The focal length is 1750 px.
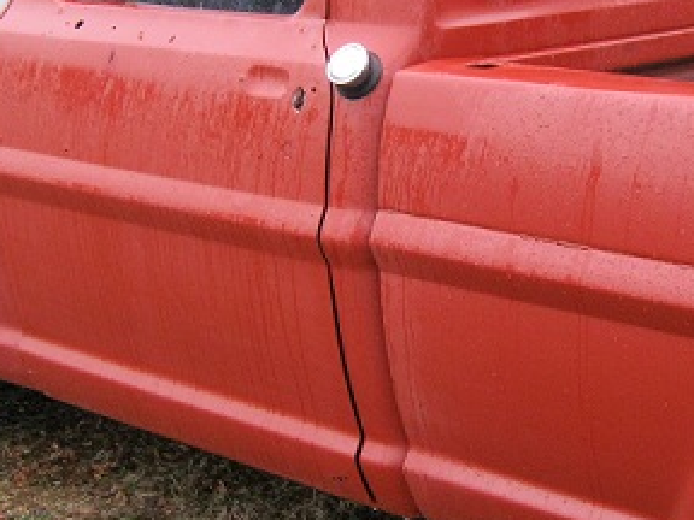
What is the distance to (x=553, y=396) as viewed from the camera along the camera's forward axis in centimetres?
297

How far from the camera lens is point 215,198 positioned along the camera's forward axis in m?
3.40

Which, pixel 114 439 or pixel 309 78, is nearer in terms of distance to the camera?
pixel 309 78

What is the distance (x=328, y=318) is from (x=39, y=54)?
1.01 meters

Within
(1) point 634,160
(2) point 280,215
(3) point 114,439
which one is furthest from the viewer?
(3) point 114,439

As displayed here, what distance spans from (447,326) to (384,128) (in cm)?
37

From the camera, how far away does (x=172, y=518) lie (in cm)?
438

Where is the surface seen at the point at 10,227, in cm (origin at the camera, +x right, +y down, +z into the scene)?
(-74, -7, 397)

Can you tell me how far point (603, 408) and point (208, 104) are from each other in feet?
3.37

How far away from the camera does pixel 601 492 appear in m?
2.99

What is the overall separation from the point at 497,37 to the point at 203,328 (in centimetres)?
86

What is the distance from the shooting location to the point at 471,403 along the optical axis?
310 cm

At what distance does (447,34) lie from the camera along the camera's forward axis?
316 cm

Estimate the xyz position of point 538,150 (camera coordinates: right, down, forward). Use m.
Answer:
(0.32, -0.18, 2.87)

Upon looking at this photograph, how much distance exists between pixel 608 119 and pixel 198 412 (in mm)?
1264

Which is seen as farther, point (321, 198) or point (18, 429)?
point (18, 429)

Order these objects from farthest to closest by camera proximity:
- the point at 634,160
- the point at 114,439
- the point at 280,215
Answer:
the point at 114,439 > the point at 280,215 > the point at 634,160

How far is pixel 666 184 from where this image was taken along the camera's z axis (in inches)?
107

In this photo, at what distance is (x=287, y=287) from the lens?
3316 millimetres

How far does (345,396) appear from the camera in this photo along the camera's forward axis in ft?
10.9

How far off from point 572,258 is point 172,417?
3.98 feet

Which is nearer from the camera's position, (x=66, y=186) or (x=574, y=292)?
(x=574, y=292)

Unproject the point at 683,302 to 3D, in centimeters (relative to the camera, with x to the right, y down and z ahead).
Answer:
(52, 7, 270)
